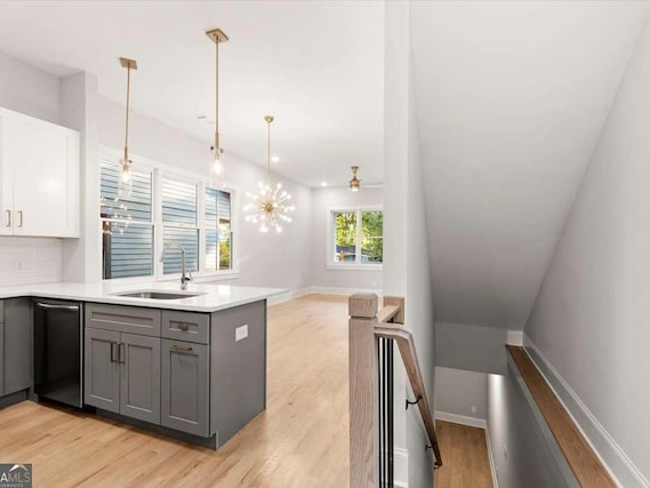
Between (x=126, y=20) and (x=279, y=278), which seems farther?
(x=279, y=278)

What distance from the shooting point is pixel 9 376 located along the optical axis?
9.21ft

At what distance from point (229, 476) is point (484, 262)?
2768 mm

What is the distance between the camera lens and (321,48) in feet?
9.96

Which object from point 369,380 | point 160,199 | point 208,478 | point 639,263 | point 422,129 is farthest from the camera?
point 160,199

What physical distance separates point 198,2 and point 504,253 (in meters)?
3.22

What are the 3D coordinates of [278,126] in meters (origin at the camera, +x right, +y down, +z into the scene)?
(-0.66, -1.65, 4.88)

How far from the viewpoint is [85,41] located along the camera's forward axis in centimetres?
304

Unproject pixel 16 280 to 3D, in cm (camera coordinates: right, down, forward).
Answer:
(-295, 35, 332)

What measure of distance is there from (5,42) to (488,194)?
4332mm

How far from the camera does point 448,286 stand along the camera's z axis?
387cm

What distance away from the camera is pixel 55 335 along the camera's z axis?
281cm

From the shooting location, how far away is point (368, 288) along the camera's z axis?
900cm

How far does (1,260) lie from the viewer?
10.6ft

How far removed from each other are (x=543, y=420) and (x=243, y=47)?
385 cm

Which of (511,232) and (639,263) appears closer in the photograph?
(639,263)

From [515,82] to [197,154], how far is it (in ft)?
15.6

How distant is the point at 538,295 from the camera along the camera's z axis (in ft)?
11.5

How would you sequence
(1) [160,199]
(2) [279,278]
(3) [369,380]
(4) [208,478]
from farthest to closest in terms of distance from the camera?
(2) [279,278] > (1) [160,199] > (4) [208,478] > (3) [369,380]

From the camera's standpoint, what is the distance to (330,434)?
2.51 m

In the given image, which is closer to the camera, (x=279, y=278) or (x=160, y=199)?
(x=160, y=199)

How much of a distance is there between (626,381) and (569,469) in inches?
27.6

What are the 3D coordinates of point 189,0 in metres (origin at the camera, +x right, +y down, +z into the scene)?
(-0.97, -1.73, 2.48)
